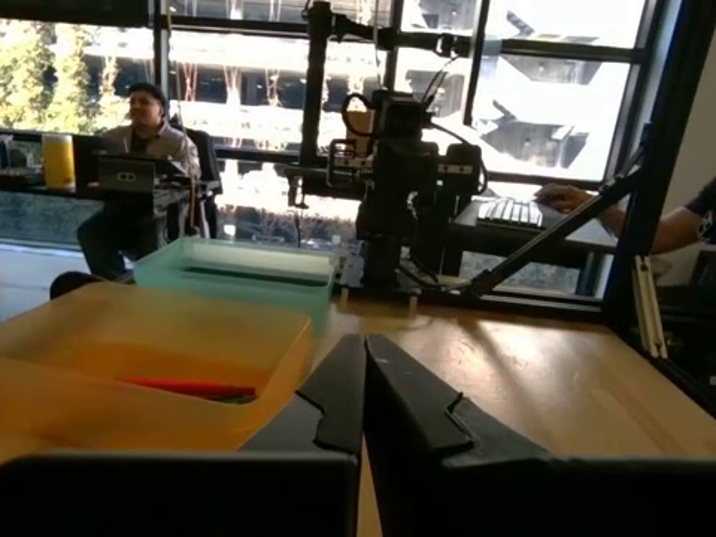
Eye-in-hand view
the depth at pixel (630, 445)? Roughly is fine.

approximately 46 centimetres

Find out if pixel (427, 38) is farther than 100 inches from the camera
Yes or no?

no

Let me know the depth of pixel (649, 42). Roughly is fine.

approximately 292 centimetres

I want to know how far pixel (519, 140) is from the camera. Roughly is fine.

approximately 314 centimetres

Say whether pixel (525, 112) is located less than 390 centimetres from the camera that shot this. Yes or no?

yes

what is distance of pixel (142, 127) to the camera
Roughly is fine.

approximately 234 centimetres

